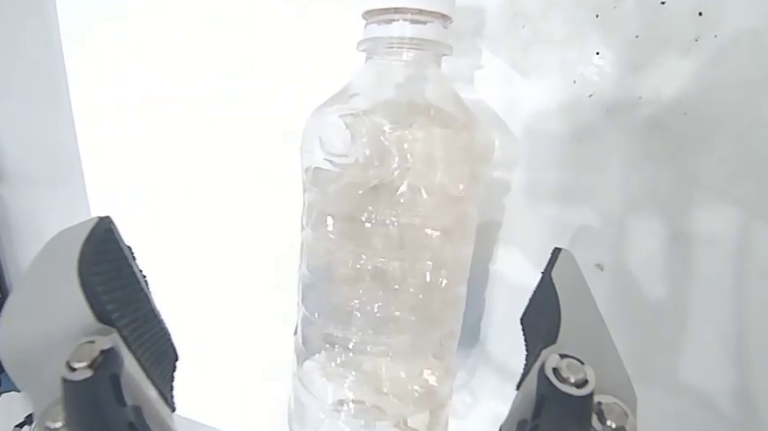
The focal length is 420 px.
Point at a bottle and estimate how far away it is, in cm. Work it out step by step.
Position in the image: (389, 219)
Opposite edges: (301, 215), (475, 242)
Span in pixels = sqrt((475 - 301)**2 + (242 - 215)**2) = 176 px
Real span ~ 6.2 cm
Depth = focal length * real span / span in pixels = 420 * 6.2 / 176 = 14.8 cm
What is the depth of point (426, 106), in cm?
13.2
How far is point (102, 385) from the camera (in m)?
0.074
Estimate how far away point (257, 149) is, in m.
0.213
